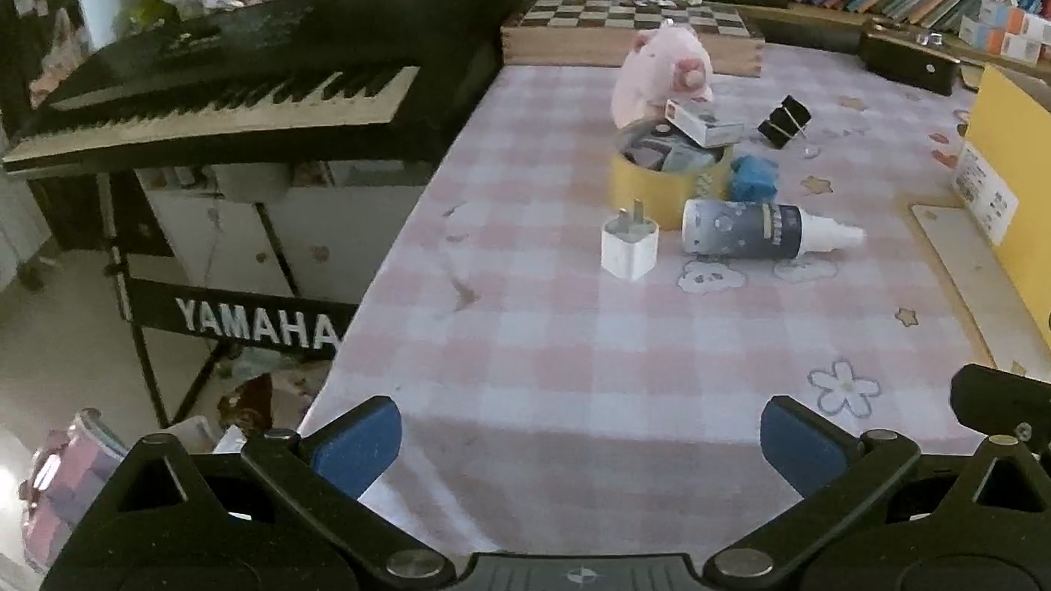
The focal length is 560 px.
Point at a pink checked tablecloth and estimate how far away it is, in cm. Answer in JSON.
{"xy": [562, 340], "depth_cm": 29.2}
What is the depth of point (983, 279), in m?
0.319
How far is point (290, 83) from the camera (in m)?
0.562
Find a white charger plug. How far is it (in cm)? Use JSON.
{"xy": [630, 244], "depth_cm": 31.1}
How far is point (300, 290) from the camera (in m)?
1.200
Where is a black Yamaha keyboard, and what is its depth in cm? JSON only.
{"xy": [248, 85], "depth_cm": 57.6}
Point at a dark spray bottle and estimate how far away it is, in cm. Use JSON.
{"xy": [765, 228], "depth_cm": 31.8}
